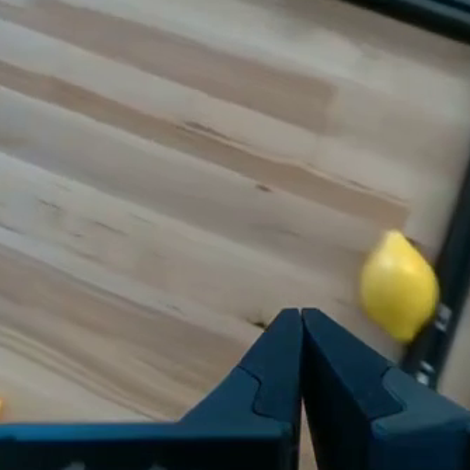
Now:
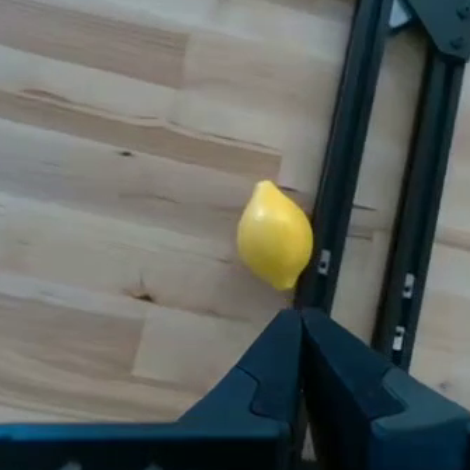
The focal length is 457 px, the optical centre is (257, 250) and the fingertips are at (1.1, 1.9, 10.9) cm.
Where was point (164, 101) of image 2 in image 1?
[305, 144]
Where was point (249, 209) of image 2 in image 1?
[374, 255]
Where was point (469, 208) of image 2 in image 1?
out of view
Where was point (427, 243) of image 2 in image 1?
out of view
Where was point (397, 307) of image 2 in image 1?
out of view
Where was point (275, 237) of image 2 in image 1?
[398, 286]
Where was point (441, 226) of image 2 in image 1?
out of view
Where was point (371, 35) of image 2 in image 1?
out of view
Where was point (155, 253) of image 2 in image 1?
[276, 284]
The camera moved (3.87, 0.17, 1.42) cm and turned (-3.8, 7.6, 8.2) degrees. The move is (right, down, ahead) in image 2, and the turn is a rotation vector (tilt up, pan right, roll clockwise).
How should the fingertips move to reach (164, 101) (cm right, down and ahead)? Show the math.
Match in image 1: (305, 144)
Lens distortion: small
Without the rotation = (305, 144) rotated by (3.8, -7.6, -8.2) degrees = (227, 110)
Parallax in x = 227 - 164 = 63 px
Pixels from centre = 227 - 257 = -30 px
Depth = (focal length * move right - pixels from centre * move ahead) / parallax = (457 * 3.87 - (-30) * 1.42) / 63 = (1768.59 - (-42.6)) / 63 = 1811.19 / 63 = 28.7 cm
Right of the camera = (x - centre x) * depth / focal length = (164 - 257) * 28.7 / 457 = -5.8 cm
Down from the camera = (y - centre y) * depth / focal length = (101 - 250) * 28.7 / 457 = -9.4 cm
From the fingertips = (right, down, depth) - fingertips = (-5.8, -9.4, 28.7) - (1.1, 1.9, 10.9) = (-6.9, -11.3, 17.8) cm
Between the fingers? no
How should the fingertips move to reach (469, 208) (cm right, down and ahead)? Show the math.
Match in image 1: out of view, so can't triangulate
Depth by eye ≈ 29.9 cm
Right of the camera = (x - centre x) * depth / focal length = (469 - 257) * 29.9 / 457 = 13.9 cm
Down from the camera = (y - centre y) * depth / focal length = (208 - 250) * 29.9 / 457 = -2.7 cm
From the fingertips = (right, down, depth) - fingertips = (13.9, -2.7, 29.9) - (1.1, 1.9, 10.9) = (12.8, -4.6, 19.0) cm
Between the fingers? no
